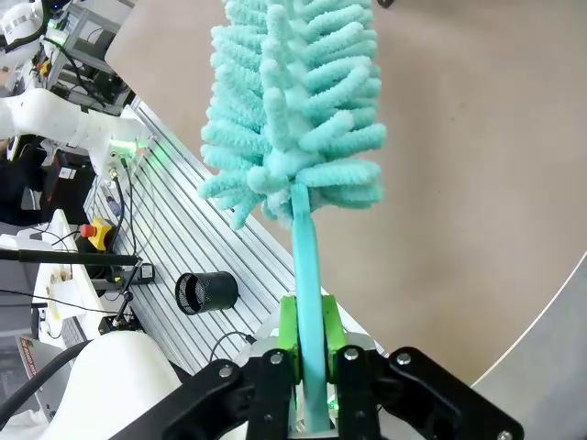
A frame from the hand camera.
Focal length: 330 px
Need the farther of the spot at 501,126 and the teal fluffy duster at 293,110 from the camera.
spot at 501,126

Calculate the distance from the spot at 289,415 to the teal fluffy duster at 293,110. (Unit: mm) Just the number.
117

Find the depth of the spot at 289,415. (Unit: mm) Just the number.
89

